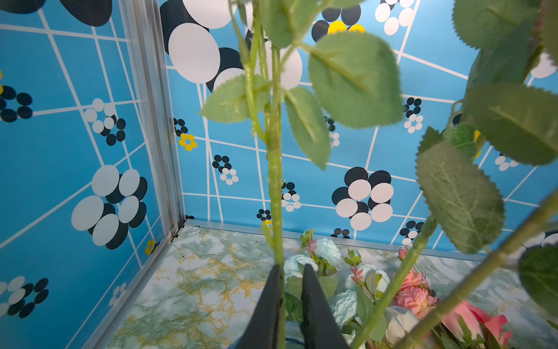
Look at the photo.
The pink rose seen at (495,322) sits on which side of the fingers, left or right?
From what I can see, right.
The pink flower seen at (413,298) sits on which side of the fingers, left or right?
From what I can see, right.
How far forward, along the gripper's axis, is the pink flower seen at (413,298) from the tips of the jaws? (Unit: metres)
0.143 m from the fingertips.
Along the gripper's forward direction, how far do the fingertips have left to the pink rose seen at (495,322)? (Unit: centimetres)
Roughly 11.1 cm ahead of the tips.
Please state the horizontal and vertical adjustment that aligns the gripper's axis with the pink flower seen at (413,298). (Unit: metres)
Go 0.220 m to the right and 0.265 m down.
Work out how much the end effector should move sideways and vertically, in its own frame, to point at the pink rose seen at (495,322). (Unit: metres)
In the gripper's own frame, pointing the fingers straight at the pink rose seen at (495,322) calls for a shift of 0.336 m to the right and 0.273 m down.
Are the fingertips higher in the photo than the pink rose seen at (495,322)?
Yes.
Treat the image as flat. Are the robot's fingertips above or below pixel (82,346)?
In the image, the robot's fingertips are above pixel (82,346).
